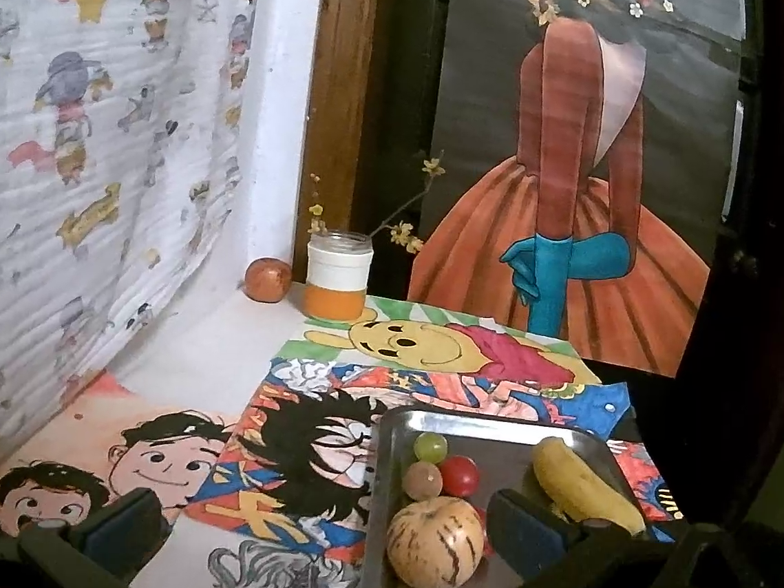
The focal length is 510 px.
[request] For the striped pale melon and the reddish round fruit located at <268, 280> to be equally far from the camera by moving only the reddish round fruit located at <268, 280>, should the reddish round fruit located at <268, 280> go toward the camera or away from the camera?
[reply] toward the camera
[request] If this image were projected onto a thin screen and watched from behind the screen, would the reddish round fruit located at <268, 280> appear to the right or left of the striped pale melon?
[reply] right
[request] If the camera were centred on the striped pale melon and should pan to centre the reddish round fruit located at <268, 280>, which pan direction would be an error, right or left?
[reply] right
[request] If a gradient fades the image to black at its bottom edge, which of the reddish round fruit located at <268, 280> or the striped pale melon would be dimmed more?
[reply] the striped pale melon
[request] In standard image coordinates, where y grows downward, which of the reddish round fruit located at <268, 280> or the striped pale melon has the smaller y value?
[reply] the reddish round fruit
